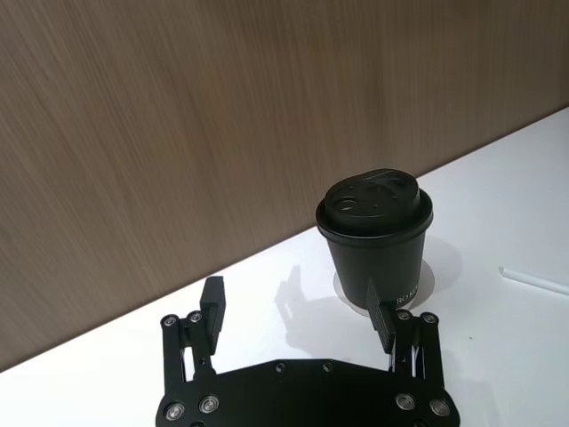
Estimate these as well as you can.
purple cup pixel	Purple cup not visible
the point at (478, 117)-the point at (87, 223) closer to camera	The point at (87, 223)
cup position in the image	(375, 235)
